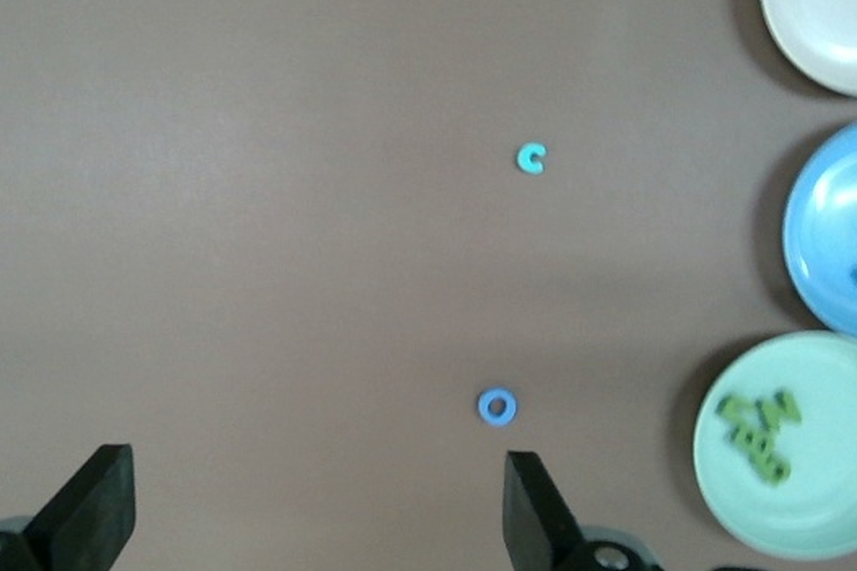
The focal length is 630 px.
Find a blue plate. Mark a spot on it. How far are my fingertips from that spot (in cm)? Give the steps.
Where the fingertips would meet: pixel (320, 481), depth ~ 16.4 cm
Blue plate: pixel (830, 212), depth ~ 54.7 cm
Ahead = object depth - fingertip depth = 54.7 - 16.4 = 38.3 cm
Right of the fingertips ~ 42.3 cm
Down from the fingertips ~ -8.9 cm
Distance = sqrt(ahead**2 + right**2 + down**2) = sqrt(38.3**2 + 42.3**2 + (-8.9)**2) = 57.8 cm
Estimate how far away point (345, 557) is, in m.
0.587
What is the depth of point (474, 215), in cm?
56.3
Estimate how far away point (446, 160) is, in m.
0.560
